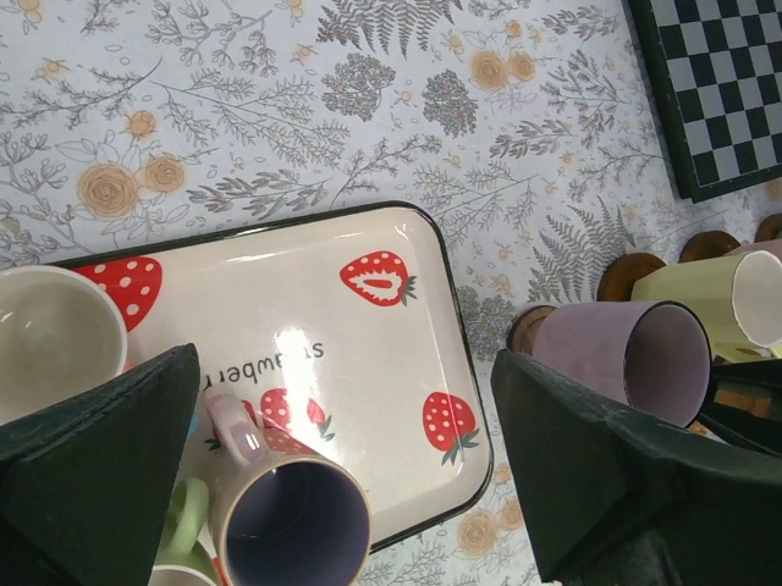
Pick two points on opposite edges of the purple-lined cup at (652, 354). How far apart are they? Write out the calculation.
Actual span ~ 12.2 cm
Endpoints: (552, 314), (709, 377)
Span in the image = sqrt((709 - 552)**2 + (377 - 314)**2) = 169 px
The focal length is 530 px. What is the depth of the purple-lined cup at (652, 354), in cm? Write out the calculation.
Distance = focal length * actual span / span in the image = 530 * 12.2 / 169 = 38.3 cm
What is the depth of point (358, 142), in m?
0.446
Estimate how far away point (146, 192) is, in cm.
38.1
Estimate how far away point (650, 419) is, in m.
0.096
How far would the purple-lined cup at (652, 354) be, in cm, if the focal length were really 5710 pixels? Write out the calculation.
Distance = focal length * actual span / span in the image = 5710 * 12.2 / 169 = 412.2 cm
